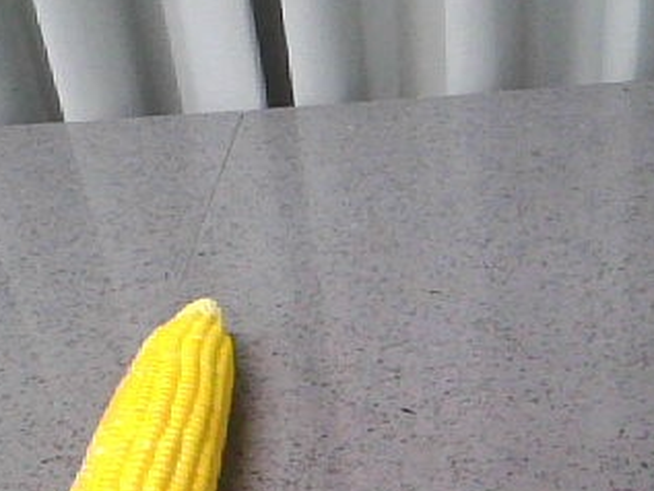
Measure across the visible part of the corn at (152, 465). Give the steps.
Physical size ≈ 4.7 cm
Edges: (88, 450), (216, 480)
Apparent size = √((216 − 88)² + (480 − 450)²) = 131 px
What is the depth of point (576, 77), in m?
0.748
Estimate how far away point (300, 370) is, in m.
0.473
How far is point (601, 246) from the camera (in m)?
0.539
